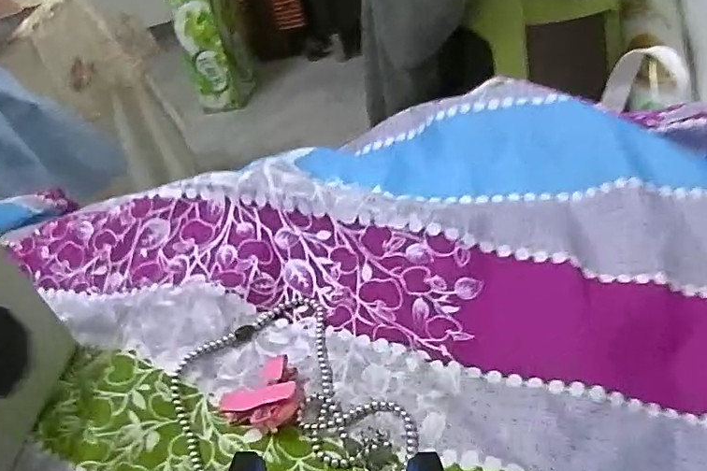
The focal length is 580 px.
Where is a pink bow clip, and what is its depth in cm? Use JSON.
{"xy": [273, 404], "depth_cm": 23.0}
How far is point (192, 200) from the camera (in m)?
0.322
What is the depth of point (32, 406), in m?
0.260
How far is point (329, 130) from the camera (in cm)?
128.3
